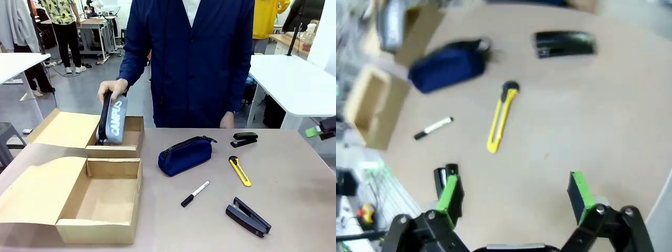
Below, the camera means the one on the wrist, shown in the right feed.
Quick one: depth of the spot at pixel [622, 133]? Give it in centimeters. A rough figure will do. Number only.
28
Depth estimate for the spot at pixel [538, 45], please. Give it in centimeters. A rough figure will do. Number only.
32
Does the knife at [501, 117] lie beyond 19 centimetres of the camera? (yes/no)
yes
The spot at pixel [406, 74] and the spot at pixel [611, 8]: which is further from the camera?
spot at pixel [611, 8]
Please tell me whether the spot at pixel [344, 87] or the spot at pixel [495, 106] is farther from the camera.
spot at pixel [344, 87]
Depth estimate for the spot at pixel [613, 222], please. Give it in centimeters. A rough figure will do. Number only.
8
